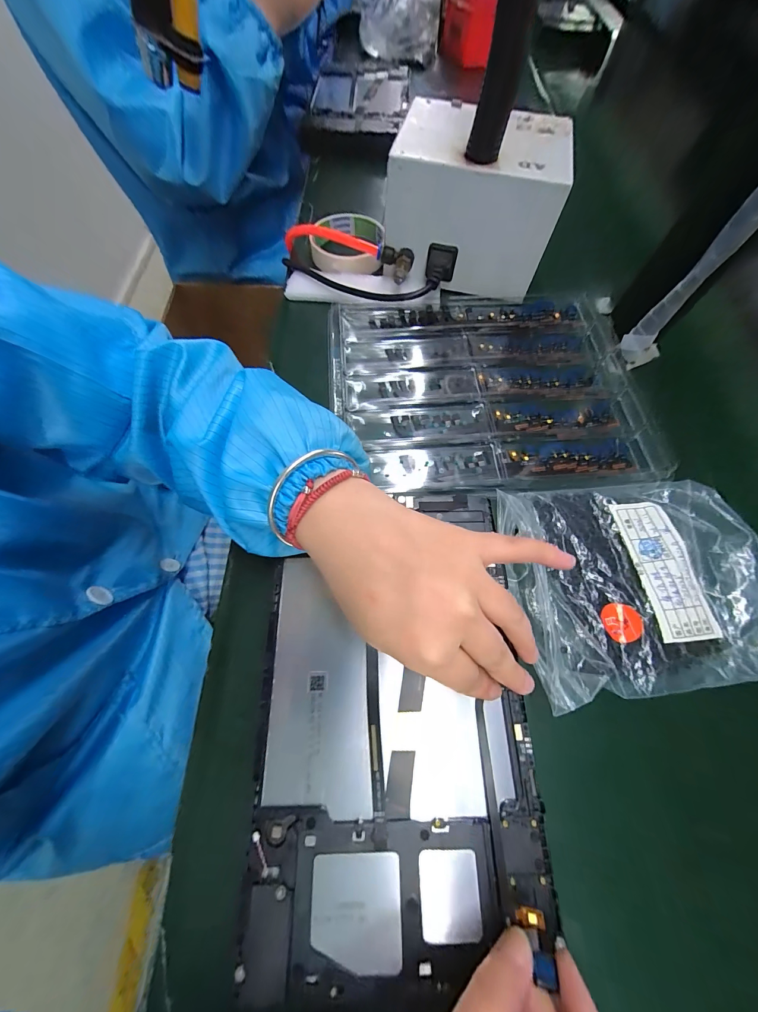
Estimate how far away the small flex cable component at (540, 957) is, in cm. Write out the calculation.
Opposite edges: (525, 906), (548, 993)
True span ~ 3.8 cm
Apparent span = sqrt((548 - 525)**2 + (993 - 906)**2) = 90 px
Focal length ~ 340 px
Depth = focal length * true span / apparent span = 340 * 3.8 / 90 = 14.4 cm
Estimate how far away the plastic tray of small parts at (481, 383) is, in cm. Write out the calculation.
Opposite edges: (332, 400), (637, 391)
True span ~ 28.3 cm
Apparent span = sqrt((637 - 332)**2 + (400 - 391)**2) = 305 px
Depth = focal length * true span / apparent span = 340 * 28.3 / 305 = 31.5 cm
